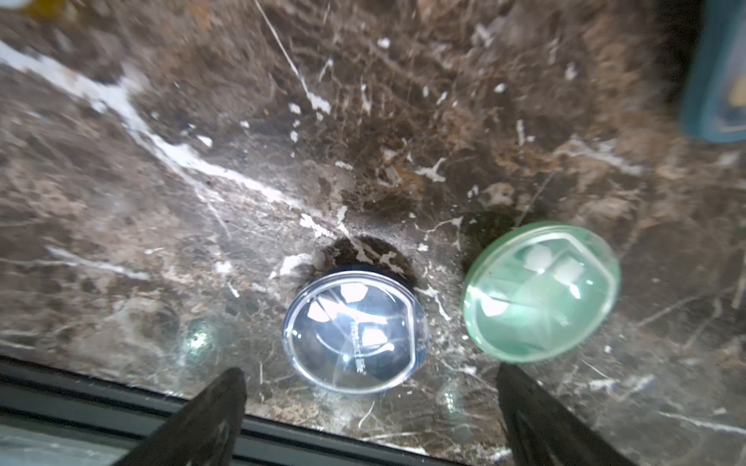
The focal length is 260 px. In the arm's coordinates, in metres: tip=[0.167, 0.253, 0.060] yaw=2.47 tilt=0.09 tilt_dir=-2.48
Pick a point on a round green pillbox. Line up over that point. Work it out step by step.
Round green pillbox: pixel (541, 290)
Spot straight below the gripper: (372, 307)
Error right in the picture ≈ 0.089 m
Error up in the picture ≈ 0.005 m
Picture right, in the arm's axes = (cos(yaw), sin(yaw)) = (cos(2.47), sin(2.47)) = (-0.783, 0.622)
Picture up, in the arm's axes = (-sin(yaw), cos(yaw)) = (-0.622, -0.783)
Move = error right · picture right + error up · picture up = 0.089 · (-0.783, 0.622) + 0.005 · (-0.622, -0.783) = (-0.073, 0.051) m
New position = tip + move = (0.167, 0.253) + (-0.073, 0.051) = (0.094, 0.304) m
Distance to move = √((-0.073)² + 0.051²) = 0.089 m
Already lined up (within 0.02 m)? 0.089 ≥ 0.02, so no
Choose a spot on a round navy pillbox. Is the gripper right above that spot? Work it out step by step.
Round navy pillbox: pixel (354, 330)
Spot straight below the gripper: (372, 307)
Error right in the picture ≈ -0.009 m
Error up in the picture ≈ -0.014 m
Picture right, in the arm's axes = (cos(yaw), sin(yaw)) = (cos(2.47), sin(2.47)) = (-0.783, 0.622)
Picture up, in the arm's axes = (-sin(yaw), cos(yaw)) = (-0.622, -0.783)
Move = error right · picture right + error up · picture up = -0.009 · (-0.783, 0.622) + (-0.014) · (-0.622, -0.783) = (0.016, 0.005) m
New position = tip + move = (0.167, 0.253) + (0.016, 0.005) = (0.183, 0.258) m
Distance to move = √(0.016² + 0.005²) = 0.017 m
Lined up (within 0.02 m)? 0.017 < 0.02, so yes
